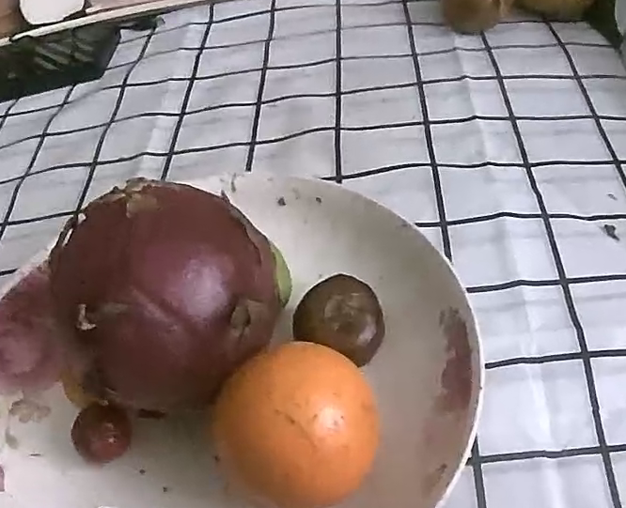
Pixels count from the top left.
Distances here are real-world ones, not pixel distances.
Measured point to point, point <87, 70> and point <118, 490> are 32 centimeters apart.
As for point <129, 341> and point <87, 70>, the farther away is point <87, 70>.
The depth of point <498, 438> is 23 centimeters.
As the crow flies, point <41, 154> to point <498, 438> is 32 centimeters.
The distance from the camera to point <12, 467> is 24 centimeters.
Seen from the camera, point <41, 154> lies at a depth of 41 centimeters.
Point <131, 301> has a depth from the camera of 19 centimeters.
The depth at point <118, 490> is 23 centimeters.
